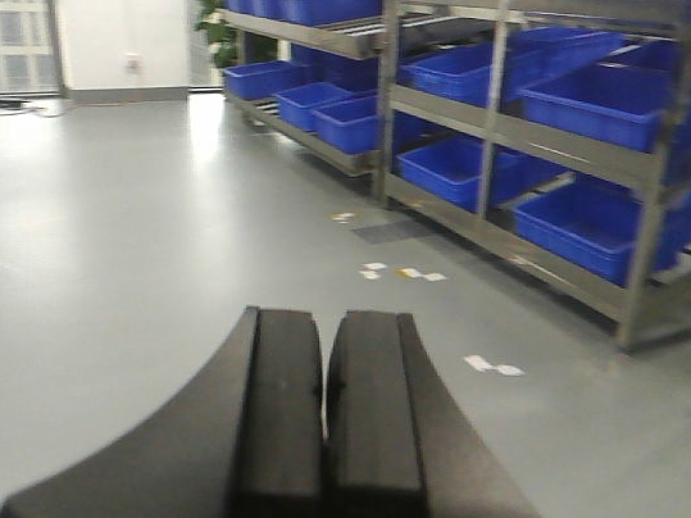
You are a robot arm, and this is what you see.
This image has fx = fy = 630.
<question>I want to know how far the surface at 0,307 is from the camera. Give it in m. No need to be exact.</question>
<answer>1.81 m</answer>
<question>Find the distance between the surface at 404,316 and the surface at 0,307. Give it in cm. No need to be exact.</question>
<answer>198 cm</answer>
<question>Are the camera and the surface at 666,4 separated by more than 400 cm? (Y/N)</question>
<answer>N</answer>
